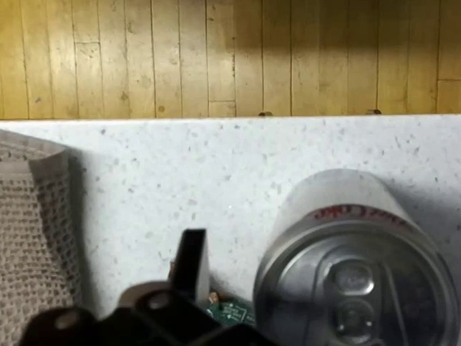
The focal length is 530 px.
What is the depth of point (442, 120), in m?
0.240
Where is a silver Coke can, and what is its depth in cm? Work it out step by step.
Location: (355, 291)
Edges: (257, 275), (441, 258)
Size in the image = sqrt((441 - 257)^2 + (275 - 258)^2) = 185 px
Actual size ≈ 5.0 cm
Depth = focal length * actual size / size in the image = 530 * 5.0 / 185 = 14.3 cm
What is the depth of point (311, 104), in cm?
112.7
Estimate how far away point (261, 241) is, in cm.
25.3
